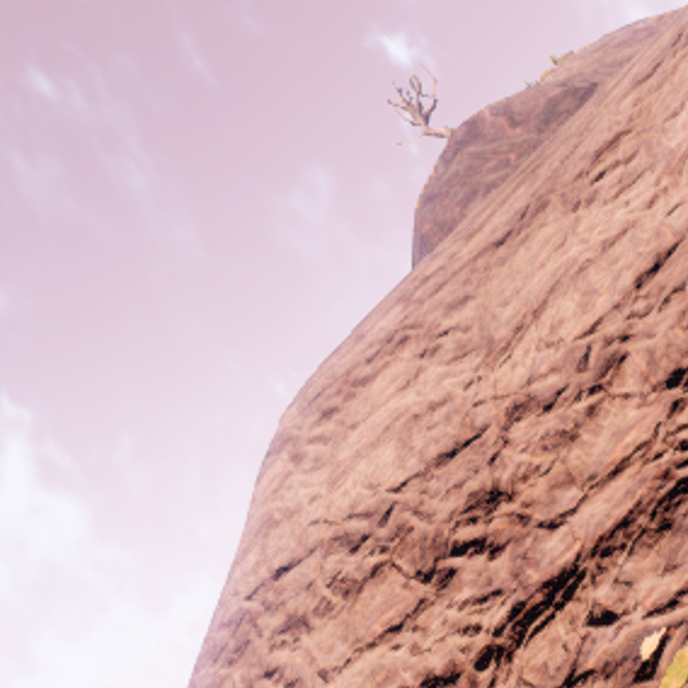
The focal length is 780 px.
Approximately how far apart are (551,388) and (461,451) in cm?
137

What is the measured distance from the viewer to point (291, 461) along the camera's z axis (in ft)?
42.7

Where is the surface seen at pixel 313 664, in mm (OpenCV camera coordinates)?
(-294, 3414, 7932)

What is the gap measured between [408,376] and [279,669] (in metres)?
4.60

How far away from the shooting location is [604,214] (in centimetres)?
921

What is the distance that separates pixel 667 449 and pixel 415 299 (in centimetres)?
852

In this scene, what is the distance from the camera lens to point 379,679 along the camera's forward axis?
667cm

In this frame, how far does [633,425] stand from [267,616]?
5.75 m

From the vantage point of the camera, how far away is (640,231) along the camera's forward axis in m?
8.13

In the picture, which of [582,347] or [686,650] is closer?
[686,650]

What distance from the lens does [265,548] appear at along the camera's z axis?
37.5 ft

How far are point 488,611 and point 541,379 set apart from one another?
2935 millimetres

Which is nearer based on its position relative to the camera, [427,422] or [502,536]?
[502,536]

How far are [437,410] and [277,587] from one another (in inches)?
125

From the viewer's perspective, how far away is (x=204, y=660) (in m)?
11.0

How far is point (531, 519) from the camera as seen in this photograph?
646 centimetres

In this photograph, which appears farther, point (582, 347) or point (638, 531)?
point (582, 347)

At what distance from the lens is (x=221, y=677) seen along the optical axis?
9.88 meters

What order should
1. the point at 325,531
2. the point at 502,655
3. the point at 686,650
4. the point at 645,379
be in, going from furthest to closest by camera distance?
the point at 325,531, the point at 645,379, the point at 502,655, the point at 686,650

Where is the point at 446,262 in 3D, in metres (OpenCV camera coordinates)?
(1.89, -1.35, 13.75)

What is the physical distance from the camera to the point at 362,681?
6.90m

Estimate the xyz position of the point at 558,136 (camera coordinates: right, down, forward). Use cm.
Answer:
(375, -347, 1345)

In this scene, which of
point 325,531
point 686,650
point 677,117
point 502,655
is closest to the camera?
point 686,650
